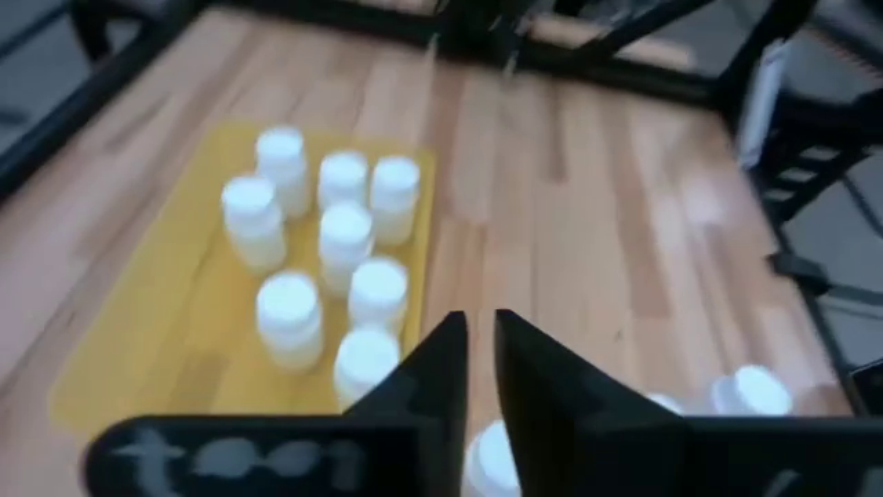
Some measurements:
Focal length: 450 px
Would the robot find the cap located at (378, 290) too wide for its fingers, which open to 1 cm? Yes.
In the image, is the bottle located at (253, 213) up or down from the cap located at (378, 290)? Up.
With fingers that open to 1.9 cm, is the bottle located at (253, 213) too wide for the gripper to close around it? Yes.
